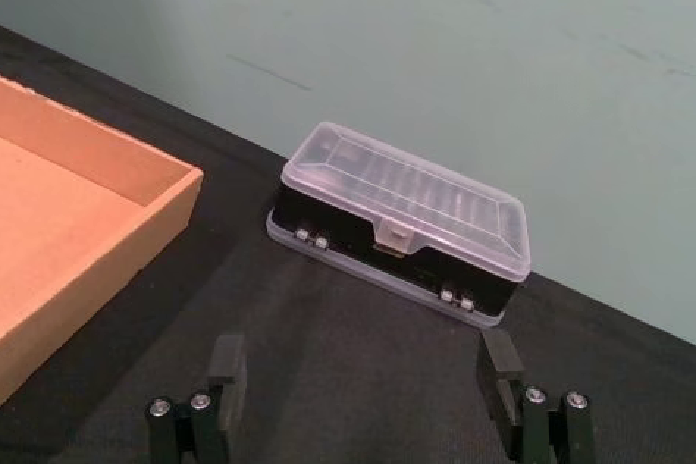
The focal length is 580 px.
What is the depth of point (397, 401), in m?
0.283
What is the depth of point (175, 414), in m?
0.133
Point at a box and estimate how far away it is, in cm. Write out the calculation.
Position in the image: (364, 206)
Edge pixels: (283, 174), (526, 274)
Size in the image = √((526 − 283)² + (274 − 174)²) = 263 px
Actual size ≈ 15.0 cm
Depth = focal length × actual size / size in the image = 580 × 15.0 / 263 = 33.1 cm
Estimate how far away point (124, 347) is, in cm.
25.8
